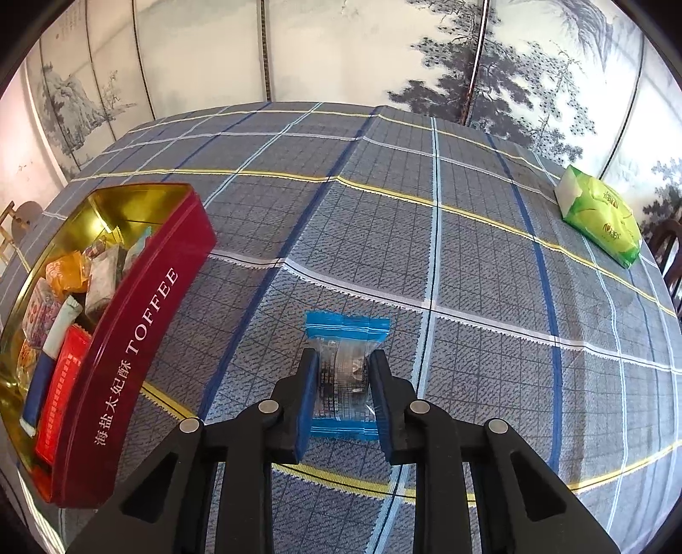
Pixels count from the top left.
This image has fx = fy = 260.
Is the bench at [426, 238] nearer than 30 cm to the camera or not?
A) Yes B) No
A
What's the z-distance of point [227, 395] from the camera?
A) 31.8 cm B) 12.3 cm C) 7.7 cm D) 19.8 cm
B
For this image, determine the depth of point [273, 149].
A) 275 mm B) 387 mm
A
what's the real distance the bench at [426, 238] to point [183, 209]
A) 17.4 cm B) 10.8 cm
A
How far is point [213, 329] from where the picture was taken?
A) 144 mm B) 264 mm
A
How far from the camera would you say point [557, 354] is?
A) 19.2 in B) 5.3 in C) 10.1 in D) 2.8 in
B
